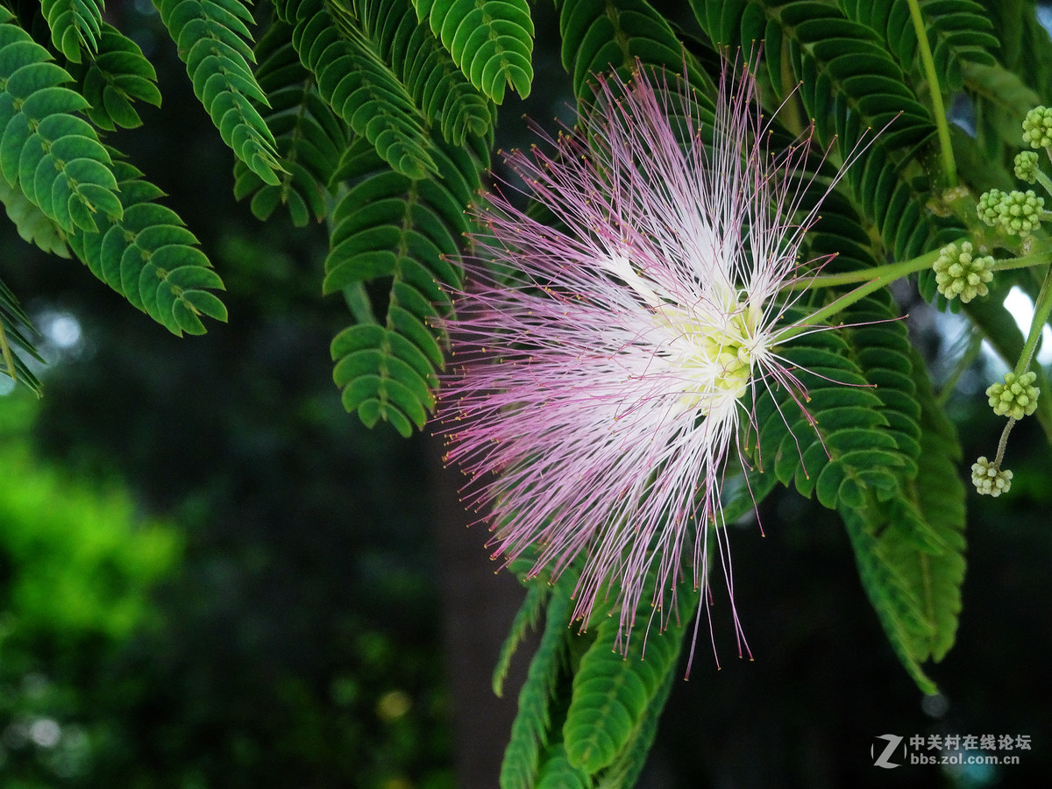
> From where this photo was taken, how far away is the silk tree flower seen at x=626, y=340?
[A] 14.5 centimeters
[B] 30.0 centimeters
A
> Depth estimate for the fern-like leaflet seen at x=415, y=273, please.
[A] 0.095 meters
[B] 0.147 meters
B
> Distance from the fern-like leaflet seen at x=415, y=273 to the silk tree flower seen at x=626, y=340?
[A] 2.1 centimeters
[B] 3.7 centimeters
A
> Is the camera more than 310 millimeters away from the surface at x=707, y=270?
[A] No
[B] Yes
A
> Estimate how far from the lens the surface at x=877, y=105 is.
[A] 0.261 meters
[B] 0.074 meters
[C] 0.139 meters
C
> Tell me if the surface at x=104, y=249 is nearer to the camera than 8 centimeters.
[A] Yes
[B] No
B
